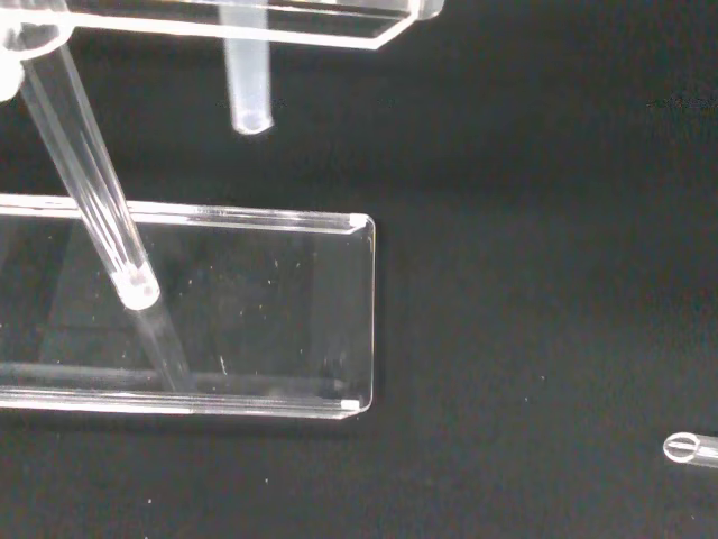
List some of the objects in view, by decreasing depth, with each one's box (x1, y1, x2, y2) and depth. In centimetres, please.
- clear acrylic rack: [0, 0, 443, 419]; 28.9 cm
- translucent plastic tube: [663, 432, 718, 468]; 27.5 cm
- translucent plastic tube: [21, 45, 159, 310]; 18.4 cm

